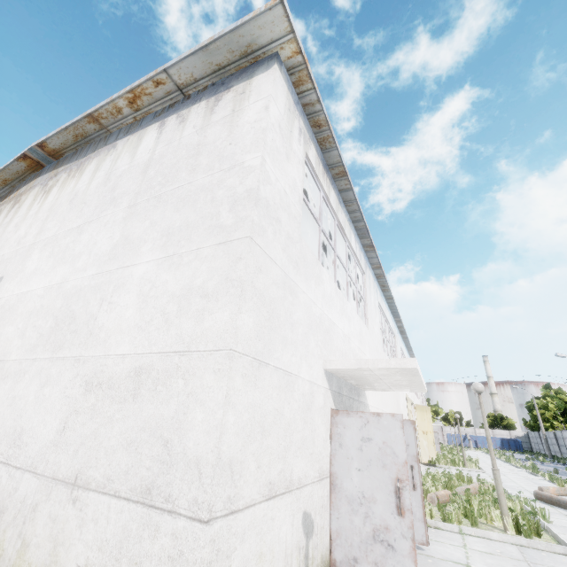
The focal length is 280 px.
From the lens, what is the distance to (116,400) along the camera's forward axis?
10.4ft

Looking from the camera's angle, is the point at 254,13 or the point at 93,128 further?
the point at 93,128

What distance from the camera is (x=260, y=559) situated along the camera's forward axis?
2.70m

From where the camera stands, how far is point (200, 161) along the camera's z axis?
182 inches

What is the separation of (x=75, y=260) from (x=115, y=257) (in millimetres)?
1259

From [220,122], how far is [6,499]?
5923 millimetres

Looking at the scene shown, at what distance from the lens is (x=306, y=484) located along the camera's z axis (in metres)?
3.76

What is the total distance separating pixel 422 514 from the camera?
559 cm

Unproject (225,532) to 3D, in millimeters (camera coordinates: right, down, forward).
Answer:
(-479, 2053, 2342)

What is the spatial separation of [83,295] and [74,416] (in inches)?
75.7

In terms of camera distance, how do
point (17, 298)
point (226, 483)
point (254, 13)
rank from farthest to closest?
point (17, 298), point (254, 13), point (226, 483)

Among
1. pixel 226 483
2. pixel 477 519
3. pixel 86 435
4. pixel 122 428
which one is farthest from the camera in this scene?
pixel 477 519

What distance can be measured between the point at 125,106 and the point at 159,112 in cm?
97

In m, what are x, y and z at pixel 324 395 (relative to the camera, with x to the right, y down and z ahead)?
(0.70, 1.91, 4.83)

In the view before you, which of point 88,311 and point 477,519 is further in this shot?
point 477,519

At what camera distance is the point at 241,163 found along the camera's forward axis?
4.07 m

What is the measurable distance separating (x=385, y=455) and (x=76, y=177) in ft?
29.9

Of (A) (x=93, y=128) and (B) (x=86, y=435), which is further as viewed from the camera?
(A) (x=93, y=128)

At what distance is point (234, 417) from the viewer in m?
2.64

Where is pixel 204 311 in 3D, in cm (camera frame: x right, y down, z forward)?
(-88, 31, 314)

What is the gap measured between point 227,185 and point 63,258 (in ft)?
12.6

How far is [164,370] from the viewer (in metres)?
3.04

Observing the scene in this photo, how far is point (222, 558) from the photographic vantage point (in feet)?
7.47
